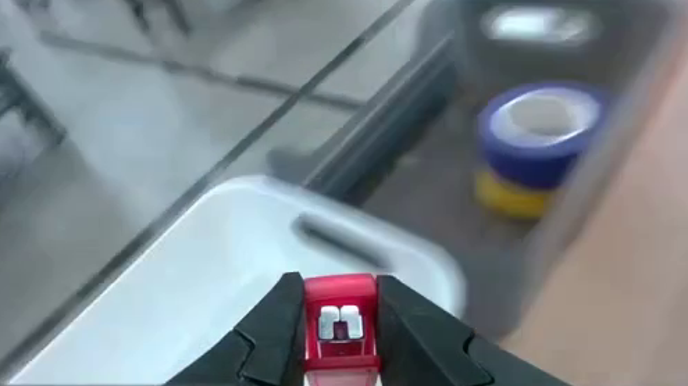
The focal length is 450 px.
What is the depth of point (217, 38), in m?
3.107
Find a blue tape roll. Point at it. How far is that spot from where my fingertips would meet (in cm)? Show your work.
Where the fingertips would meet: at (343, 305), depth: about 11.0 cm
Blue tape roll: at (541, 122), depth: about 24.7 cm
Forward = object depth - fingertip depth = 24.7 - 11.0 = 13.7 cm
Right of the fingertips: about 12.2 cm
Down from the fingertips: about -7.7 cm
Distance = sqrt(forward^2 + right^2 + down^2) = sqrt(13.7^2 + 12.2^2 + (-7.7)^2) = 19.9 cm
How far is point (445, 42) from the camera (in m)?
0.328
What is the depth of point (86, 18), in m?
3.470
